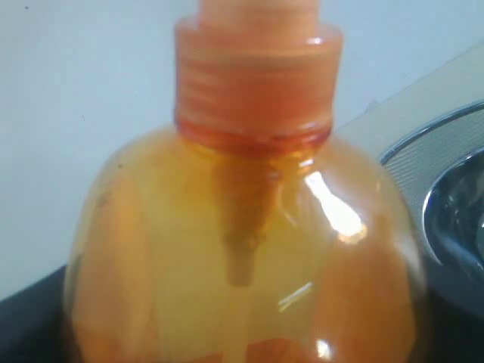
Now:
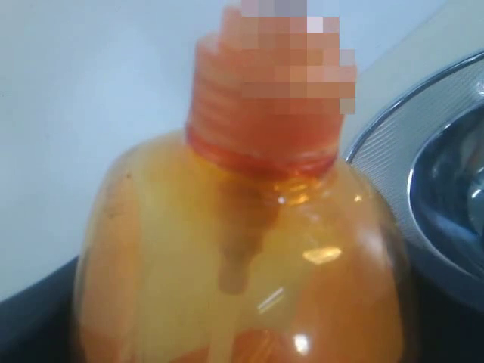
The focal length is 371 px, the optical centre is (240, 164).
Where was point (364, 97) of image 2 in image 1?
[388, 121]
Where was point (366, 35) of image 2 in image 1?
[397, 61]
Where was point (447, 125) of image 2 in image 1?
[466, 158]
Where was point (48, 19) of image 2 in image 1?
[101, 11]
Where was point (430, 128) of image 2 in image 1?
[450, 158]
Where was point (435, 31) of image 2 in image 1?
[465, 66]
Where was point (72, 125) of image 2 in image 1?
[108, 112]
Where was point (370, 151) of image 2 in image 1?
[389, 172]
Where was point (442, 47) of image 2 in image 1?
[470, 82]
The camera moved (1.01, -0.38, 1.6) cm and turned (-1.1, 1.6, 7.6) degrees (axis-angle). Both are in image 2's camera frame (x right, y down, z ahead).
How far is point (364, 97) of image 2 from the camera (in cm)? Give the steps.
In image 1: (388, 121)
Lens distortion: small
Corrected for the turn = (388, 121) rotated by (1.1, -1.6, -7.6) degrees = (369, 96)
Parallax in x = 369 - 364 = 5 px, too small to triangulate
Estimated depth: about 42.5 cm
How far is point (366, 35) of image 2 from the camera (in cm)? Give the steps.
In image 1: (397, 61)
Lens distortion: small
Corrected for the turn = (397, 61) rotated by (1.1, -1.6, -7.6) degrees = (371, 35)
Parallax in x = 371 - 366 = 5 px, too small to triangulate
Estimated depth: about 45.9 cm
